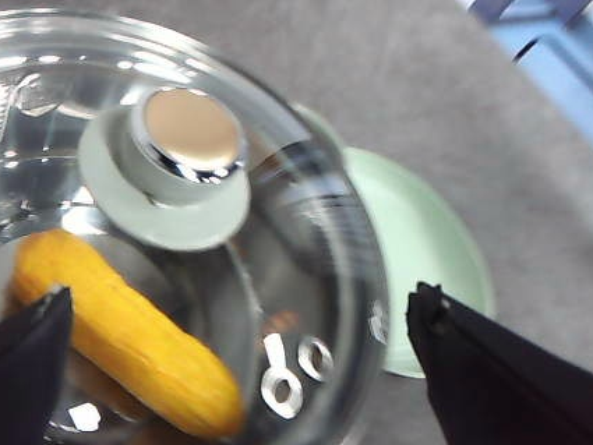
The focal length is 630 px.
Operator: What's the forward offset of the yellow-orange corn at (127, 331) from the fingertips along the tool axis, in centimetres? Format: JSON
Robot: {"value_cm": 13}
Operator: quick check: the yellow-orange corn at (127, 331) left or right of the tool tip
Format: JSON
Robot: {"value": "left"}
